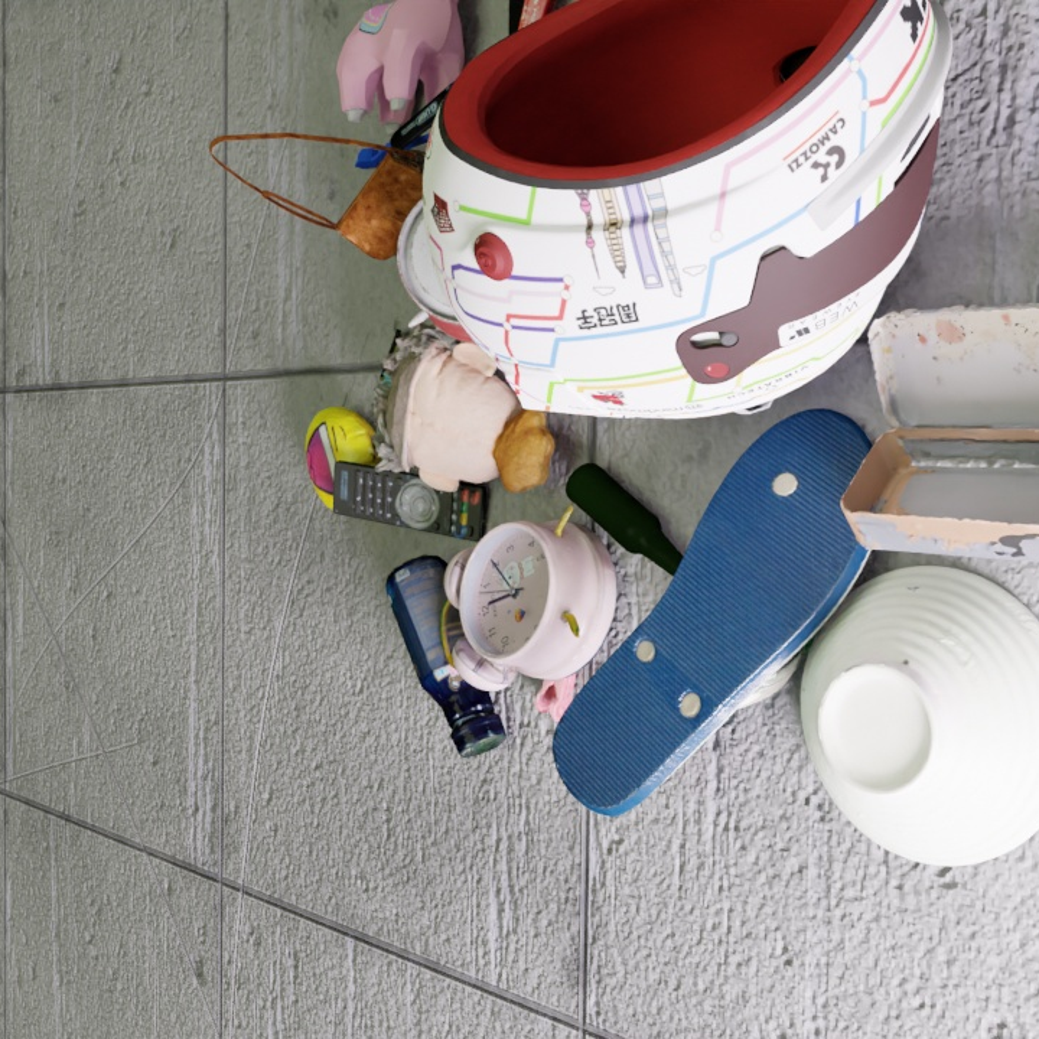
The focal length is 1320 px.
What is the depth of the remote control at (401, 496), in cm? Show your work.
Edge pixels: (334, 489), (488, 515)
True size across the view ≈ 12.6 cm
Size in pixels = √((488 − 334)² + (515 − 489)²) = 156 px
Distance = focal length × true size ÷ size in pixels = 1320 × 12.6 ÷ 156 = 106.6 cm
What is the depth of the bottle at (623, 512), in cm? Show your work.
Edge pixels: (571, 472), (679, 565)
True size across the view ≈ 9.9 cm
Size in pixels = √((679 − 571)² + (565 − 472)²) = 143 px
Distance = focal length × true size ÷ size in pixels = 1320 × 9.9 ÷ 143 = 91.4 cm
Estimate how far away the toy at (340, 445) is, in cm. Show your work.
Edge pixels: (331, 406), (331, 507)
True size across the view ≈ 8.7 cm
Size in pixels = 507 − 406 = 101 px
Distance = focal length × true size ÷ size in pixels = 1320 × 8.7 ÷ 101 = 113.7 cm
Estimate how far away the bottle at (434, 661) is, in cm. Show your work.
Edge pixels: (408, 560), (479, 754)
True size across the view ≈ 16.2 cm
Size in pixels = √((479 − 408)² + (754 − 560)²) = 207 px
Distance = focal length × true size ÷ size in pixels = 1320 × 16.2 ÷ 207 = 103.3 cm
